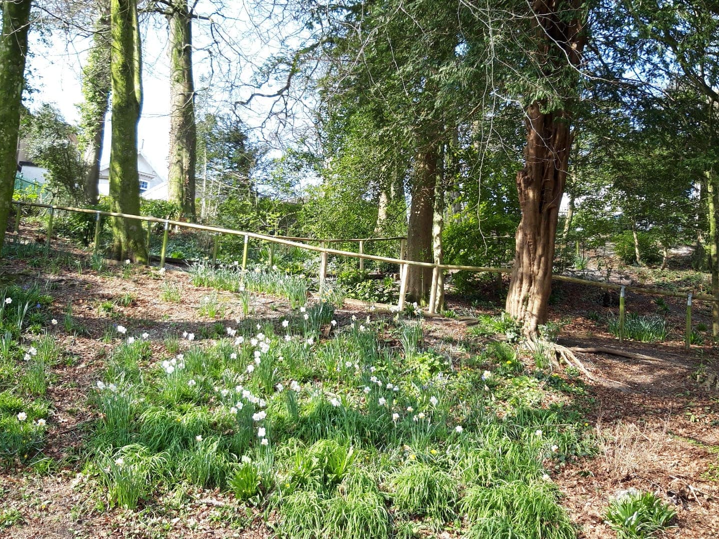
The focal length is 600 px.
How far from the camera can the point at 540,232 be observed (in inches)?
299

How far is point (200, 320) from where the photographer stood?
702 cm

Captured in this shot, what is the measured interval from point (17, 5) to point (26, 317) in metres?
3.49

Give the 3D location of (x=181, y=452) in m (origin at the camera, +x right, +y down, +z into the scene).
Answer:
(-1.25, 1.28, 4.15)

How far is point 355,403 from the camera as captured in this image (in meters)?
5.21

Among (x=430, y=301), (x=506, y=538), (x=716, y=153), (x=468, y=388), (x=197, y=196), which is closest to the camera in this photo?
(x=506, y=538)

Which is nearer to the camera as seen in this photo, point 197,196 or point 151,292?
point 151,292

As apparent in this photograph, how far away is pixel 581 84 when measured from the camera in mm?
6133

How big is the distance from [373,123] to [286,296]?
3.29 meters

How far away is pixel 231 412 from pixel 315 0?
531 centimetres

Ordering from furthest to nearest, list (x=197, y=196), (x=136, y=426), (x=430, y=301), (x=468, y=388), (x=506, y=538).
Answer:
(x=197, y=196)
(x=430, y=301)
(x=468, y=388)
(x=136, y=426)
(x=506, y=538)

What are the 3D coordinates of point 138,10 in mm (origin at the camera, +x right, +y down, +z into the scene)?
(-3732, -4359, 9930)

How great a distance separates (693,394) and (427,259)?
5184 millimetres

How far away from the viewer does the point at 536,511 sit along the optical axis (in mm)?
3890

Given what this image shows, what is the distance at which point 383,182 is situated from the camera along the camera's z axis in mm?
10313

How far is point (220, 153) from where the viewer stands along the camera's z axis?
63.1 feet

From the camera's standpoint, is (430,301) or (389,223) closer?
(430,301)

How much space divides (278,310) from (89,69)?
1156 cm

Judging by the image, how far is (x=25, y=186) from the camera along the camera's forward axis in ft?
88.0

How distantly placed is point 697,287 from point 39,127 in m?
17.3

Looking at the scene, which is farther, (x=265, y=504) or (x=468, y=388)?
(x=468, y=388)

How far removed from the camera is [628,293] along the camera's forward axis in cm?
1459

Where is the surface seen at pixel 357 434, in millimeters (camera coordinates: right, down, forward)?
(-16, 1270, 4589)
